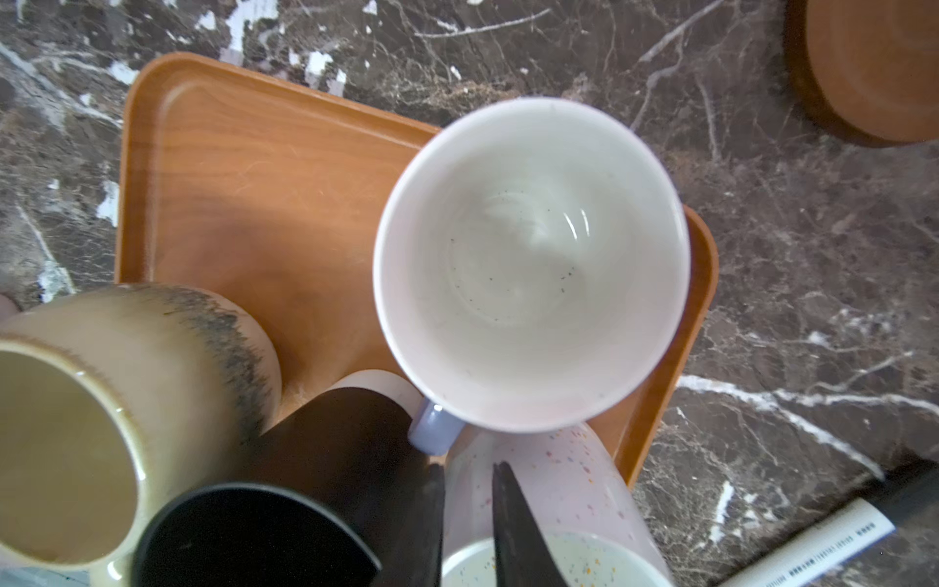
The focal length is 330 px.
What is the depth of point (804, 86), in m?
0.151
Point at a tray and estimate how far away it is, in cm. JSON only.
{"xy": [262, 168], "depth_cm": 17.8}
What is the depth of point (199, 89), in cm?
17.3
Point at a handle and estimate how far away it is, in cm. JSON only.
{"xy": [435, 426], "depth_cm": 11.7}
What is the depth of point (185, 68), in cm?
16.6
